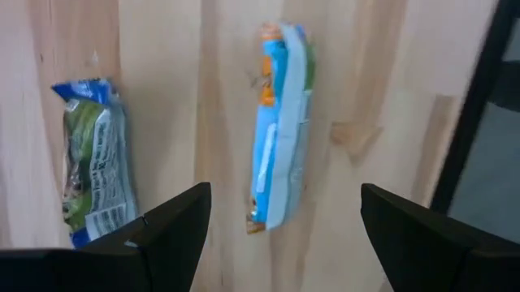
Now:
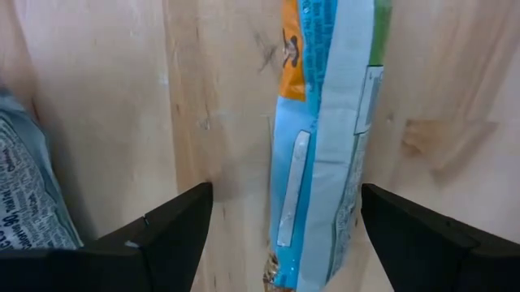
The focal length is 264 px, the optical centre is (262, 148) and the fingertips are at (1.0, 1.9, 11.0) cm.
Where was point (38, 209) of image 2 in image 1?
[113, 164]
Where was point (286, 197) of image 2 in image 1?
[262, 160]
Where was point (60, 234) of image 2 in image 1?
[119, 183]
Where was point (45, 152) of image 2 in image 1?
[123, 130]
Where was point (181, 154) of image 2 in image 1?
[199, 135]
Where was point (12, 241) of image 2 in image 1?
[100, 181]
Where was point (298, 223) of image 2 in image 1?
[268, 177]
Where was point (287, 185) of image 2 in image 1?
[262, 151]
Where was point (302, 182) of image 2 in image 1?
[271, 152]
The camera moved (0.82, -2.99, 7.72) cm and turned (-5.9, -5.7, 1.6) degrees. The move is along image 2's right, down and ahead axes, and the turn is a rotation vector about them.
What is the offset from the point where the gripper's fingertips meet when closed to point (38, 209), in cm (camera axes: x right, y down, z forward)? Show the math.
In image 1: (113, 164)
Lens distortion: small
Without the rotation = (113, 164) rotated by (5.9, 5.7, -1.6) degrees = (146, 140)
Parallax in x = 146 - 38 = 108 px
Pixels from centre = 146 - 262 = -116 px
Depth = (focal length * move right - pixels from centre * move ahead) / parallax = (264 * 0.82 - (-116) * 7.72) / 108 = (216.48 - (-895.52)) / 108 = 1112 / 108 = 10.3 cm
Right of the camera: about -8.9 cm
Down from the camera: about 2.4 cm
From the fingertips = (right, down, depth) - fingertips = (-8.9, 2.4, 10.3) - (1.0, 1.9, 11.0) = (-9.9, 0.5, -0.7) cm
Between the fingers? no
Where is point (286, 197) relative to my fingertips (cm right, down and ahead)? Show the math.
In image 1: (262, 160)
Lens distortion: small
Without the rotation = (262, 160) rotated by (5.9, 5.7, -1.6) degrees = (288, 132)
Parallax in y = 132 - 197 = -65 px
Pixels from centre = 132 - 148 = -16 px
Depth = (focal length * move down - pixels from centre * move ahead) / parallax = (264 * (-2.99) - (-16) * 7.72) / (-65) = (-789.36 - (-123.52)) / (-65) = -665.84 / (-65) = 10.2 cm
Right of the camera = (x - centre x) * depth / focal length = (286 - 262) * 10.2 / 264 = 0.9 cm
Down from the camera = (y - centre y) * depth / focal length = (197 - 148) * 10.2 / 264 = 1.9 cm
From the fingertips = (right, down, depth) - fingertips = (0.9, 1.9, 10.2) - (1.0, 1.9, 11.0) = (-0.1, 0.0, -0.8) cm
Between the fingers? yes
